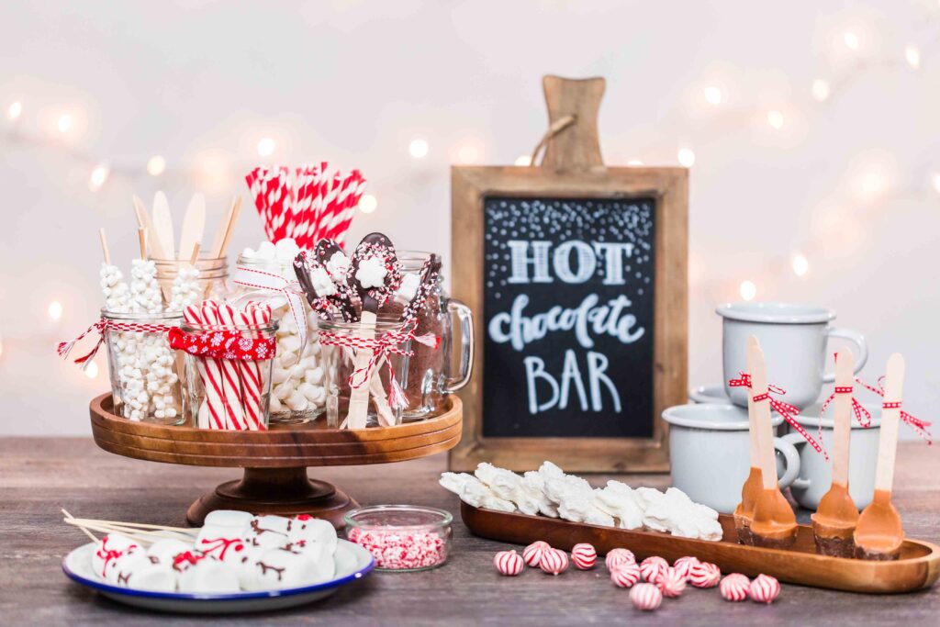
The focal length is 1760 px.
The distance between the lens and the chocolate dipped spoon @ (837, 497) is 1.3m.
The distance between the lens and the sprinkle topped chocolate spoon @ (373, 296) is 1.4m.
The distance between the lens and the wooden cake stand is 1.4m.
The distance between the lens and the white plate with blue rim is 1.2m.
